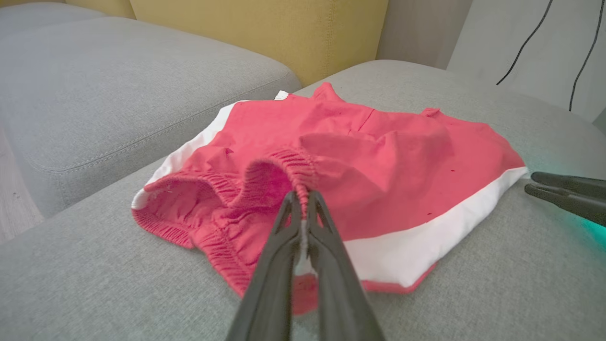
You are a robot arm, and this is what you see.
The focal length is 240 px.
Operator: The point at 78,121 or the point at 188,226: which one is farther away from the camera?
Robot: the point at 78,121
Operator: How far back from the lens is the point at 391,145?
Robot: 7.6 inches
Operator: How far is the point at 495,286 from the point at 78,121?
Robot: 22.0 inches
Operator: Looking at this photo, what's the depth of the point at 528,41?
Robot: 28.5 inches
